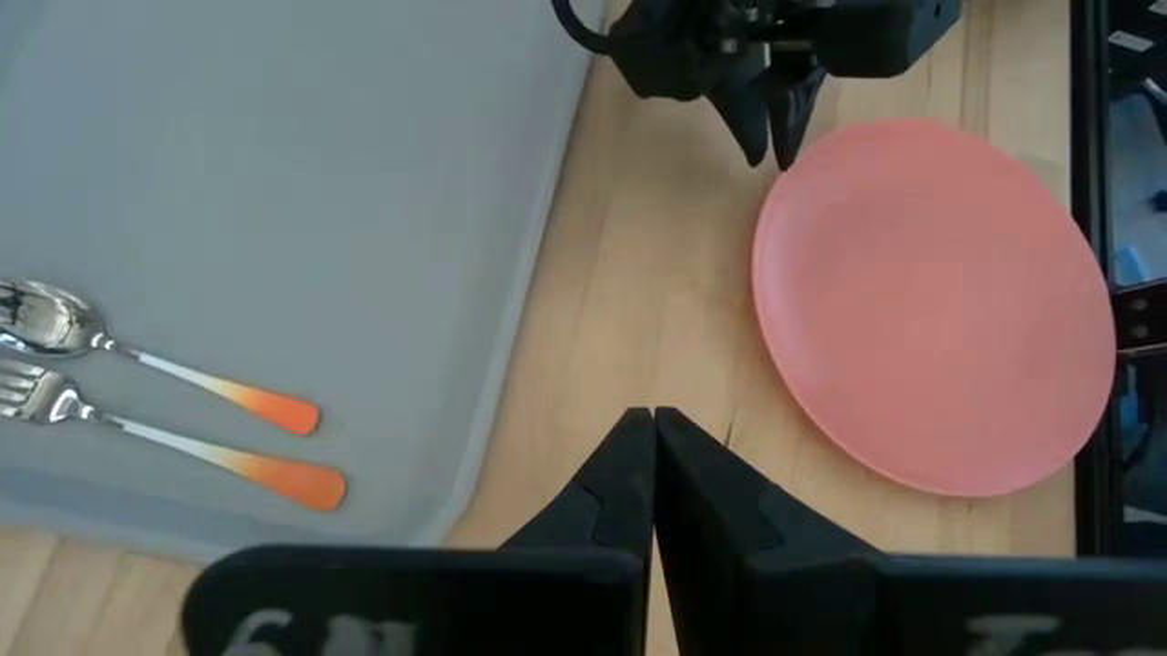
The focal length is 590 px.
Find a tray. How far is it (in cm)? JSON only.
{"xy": [281, 155], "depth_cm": 34.9}
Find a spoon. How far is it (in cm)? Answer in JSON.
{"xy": [50, 325], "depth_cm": 28.5}
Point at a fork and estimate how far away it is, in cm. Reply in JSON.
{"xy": [42, 399], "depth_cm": 29.4}
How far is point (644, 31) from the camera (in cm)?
28.2
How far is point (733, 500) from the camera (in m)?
0.070
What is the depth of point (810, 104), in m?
0.345
